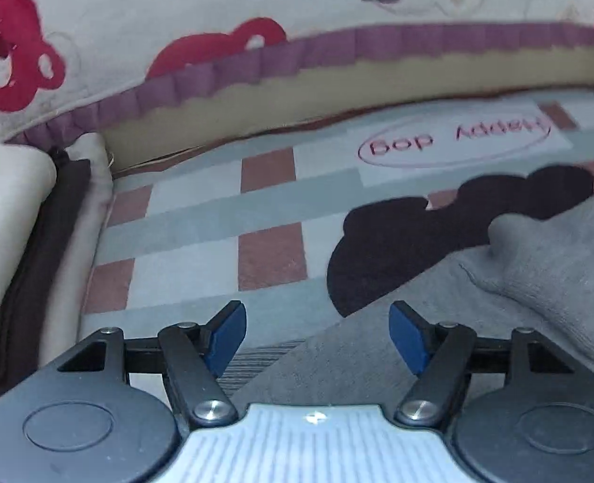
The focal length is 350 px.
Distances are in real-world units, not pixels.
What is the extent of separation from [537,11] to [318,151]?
0.401 m

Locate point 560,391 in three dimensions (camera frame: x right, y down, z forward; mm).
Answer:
(56, 34, 55)

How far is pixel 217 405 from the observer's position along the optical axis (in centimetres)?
6.4

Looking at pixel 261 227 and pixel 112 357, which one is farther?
pixel 261 227

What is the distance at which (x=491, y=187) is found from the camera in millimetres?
335

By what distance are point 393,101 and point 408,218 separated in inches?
8.60

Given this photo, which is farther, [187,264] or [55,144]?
[55,144]

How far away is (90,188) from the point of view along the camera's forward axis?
41.8cm

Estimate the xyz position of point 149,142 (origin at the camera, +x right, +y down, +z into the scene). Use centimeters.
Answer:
(-22.2, -14.6, 47.6)

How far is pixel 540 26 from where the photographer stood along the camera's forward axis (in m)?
0.355

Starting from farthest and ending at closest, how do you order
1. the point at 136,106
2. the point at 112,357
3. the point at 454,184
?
the point at 136,106, the point at 454,184, the point at 112,357

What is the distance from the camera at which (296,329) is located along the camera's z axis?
11.41 inches

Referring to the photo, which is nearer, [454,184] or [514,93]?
[454,184]

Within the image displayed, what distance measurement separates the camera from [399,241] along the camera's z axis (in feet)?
1.056

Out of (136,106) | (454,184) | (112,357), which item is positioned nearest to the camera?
(112,357)

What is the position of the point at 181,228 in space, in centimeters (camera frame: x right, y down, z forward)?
(-13.5, -1.4, 39.4)

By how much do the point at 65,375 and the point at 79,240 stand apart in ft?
1.252

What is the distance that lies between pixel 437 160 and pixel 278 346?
0.272 meters

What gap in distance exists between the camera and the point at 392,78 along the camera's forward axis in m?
0.433

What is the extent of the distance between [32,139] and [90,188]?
0.559 ft

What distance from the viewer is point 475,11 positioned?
1.156 feet

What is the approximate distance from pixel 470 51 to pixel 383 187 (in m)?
0.260

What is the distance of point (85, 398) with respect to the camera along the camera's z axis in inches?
2.31
